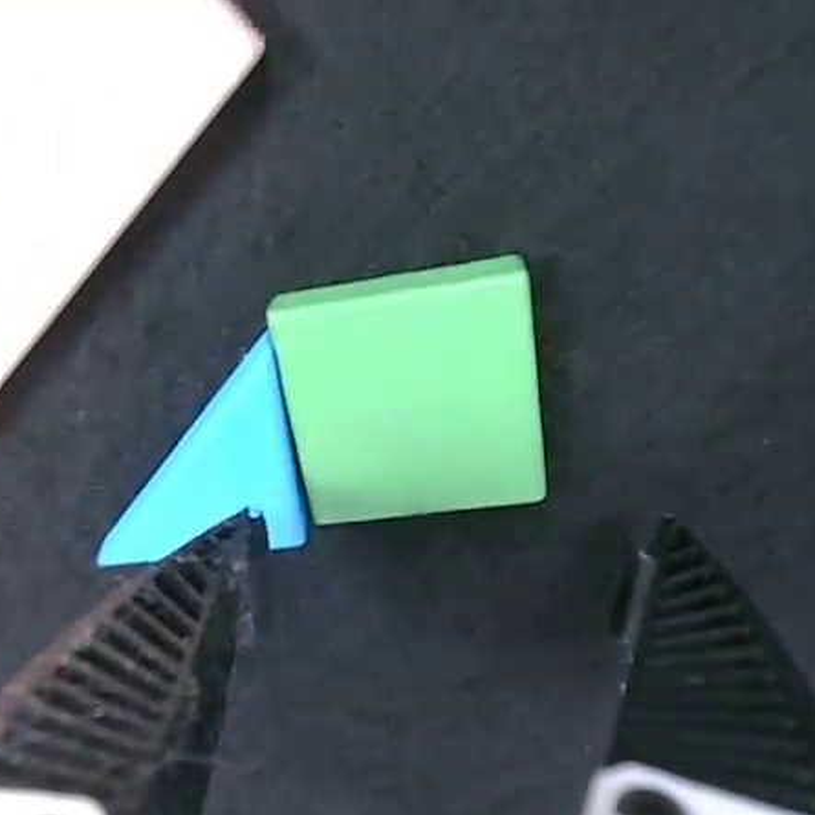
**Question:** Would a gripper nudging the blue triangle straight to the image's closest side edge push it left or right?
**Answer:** left

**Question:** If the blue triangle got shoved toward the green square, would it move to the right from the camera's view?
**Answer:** yes

